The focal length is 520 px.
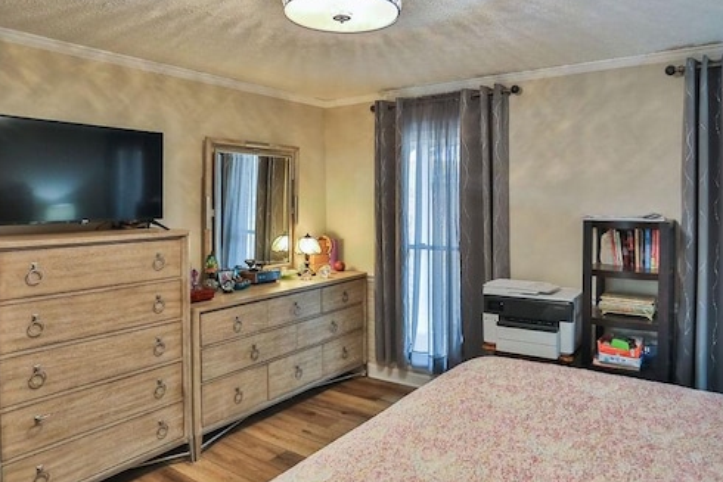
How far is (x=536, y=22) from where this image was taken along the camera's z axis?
99.5 inches

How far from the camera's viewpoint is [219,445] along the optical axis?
3322 mm

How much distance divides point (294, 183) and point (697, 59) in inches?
115

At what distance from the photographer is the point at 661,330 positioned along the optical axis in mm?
2820

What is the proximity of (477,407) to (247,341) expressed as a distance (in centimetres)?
191

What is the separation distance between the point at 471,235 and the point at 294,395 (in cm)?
175

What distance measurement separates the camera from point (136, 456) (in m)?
2.90

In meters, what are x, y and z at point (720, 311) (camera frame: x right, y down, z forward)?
(2.00, 0.40, 2.78)

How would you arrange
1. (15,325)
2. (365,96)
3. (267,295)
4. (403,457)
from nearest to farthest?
(403,457), (15,325), (267,295), (365,96)

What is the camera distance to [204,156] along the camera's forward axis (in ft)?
12.1

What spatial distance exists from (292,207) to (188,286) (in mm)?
1412

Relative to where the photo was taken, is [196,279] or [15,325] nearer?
[15,325]

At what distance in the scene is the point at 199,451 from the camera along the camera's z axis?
3201mm

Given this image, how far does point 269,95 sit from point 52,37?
1.51 metres

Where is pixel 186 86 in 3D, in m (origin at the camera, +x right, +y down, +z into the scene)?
(-1.16, -1.03, 3.59)

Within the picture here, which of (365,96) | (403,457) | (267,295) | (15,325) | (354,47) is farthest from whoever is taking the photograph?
(365,96)

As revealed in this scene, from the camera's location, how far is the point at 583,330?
3.10 metres

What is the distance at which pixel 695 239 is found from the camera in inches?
113

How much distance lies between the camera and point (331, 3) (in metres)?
1.79

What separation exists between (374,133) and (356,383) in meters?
2.05

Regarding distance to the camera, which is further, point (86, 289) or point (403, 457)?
point (86, 289)

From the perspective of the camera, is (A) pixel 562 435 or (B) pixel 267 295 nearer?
(A) pixel 562 435

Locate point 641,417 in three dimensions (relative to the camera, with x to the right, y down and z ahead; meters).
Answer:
(1.01, 0.64, 1.83)
